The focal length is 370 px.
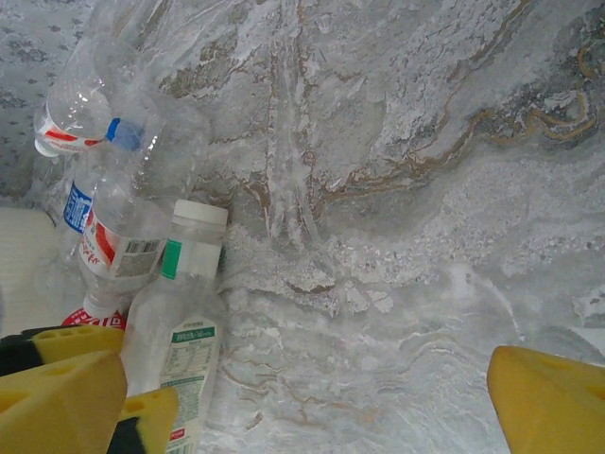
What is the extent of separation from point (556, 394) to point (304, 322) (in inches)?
7.30

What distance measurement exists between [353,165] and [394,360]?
11.5 centimetres

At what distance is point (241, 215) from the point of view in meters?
0.29

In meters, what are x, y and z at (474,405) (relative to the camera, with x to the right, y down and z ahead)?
(0.083, 0.087, 0.179)

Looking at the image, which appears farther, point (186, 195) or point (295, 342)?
point (186, 195)

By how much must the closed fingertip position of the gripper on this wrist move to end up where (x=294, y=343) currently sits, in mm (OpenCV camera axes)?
(-7, 44, 159)

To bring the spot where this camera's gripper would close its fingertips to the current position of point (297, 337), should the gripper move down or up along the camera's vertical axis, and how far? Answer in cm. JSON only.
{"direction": "down", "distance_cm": 3.9}

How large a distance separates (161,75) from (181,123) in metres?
0.12

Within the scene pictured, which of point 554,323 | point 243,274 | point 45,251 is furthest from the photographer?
point 45,251

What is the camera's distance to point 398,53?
0.669 feet

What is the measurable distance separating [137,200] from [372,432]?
0.24m

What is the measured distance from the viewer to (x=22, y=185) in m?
0.67

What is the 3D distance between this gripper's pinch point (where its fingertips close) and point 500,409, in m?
0.05

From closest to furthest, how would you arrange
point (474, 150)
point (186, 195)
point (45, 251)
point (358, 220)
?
point (474, 150) → point (358, 220) → point (186, 195) → point (45, 251)

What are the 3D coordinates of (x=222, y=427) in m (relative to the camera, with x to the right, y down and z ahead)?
(-0.067, 0.164, 0.301)

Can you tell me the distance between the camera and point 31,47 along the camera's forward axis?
52.8 centimetres

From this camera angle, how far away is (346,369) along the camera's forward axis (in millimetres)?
225

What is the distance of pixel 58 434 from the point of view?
2.74 inches

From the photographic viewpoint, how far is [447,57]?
0.612 feet

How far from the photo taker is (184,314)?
26.0 centimetres

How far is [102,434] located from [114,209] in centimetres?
24.5

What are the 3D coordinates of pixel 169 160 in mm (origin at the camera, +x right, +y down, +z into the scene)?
(-105, -53, 289)

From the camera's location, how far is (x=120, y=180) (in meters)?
0.29

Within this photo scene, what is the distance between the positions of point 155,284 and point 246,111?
5.77 inches

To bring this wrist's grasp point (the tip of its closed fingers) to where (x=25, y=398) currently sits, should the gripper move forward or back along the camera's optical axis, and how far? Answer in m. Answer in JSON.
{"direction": "back", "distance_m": 0.025}

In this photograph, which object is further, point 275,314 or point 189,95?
point 189,95

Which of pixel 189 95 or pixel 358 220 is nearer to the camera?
pixel 358 220
